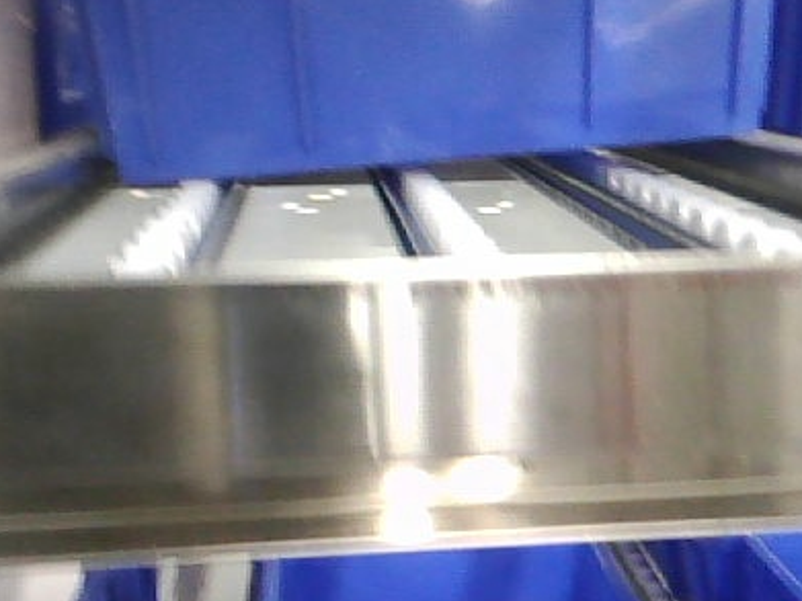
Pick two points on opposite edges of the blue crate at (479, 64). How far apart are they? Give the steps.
Real span ≈ 43.1 cm
Edge pixels: (99, 64), (766, 64)
Span in pixels = 766 − 99 = 667 px
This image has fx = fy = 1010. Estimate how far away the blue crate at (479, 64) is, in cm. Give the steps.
Distance from the camera = focal length × real span / span in pixels = 1010 × 43.1 / 667 = 65.3 cm
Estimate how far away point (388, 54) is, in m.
0.64
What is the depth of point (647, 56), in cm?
65.8
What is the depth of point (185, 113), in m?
0.65
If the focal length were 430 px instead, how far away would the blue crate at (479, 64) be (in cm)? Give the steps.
Distance from the camera = focal length × real span / span in pixels = 430 × 43.1 / 667 = 27.8 cm
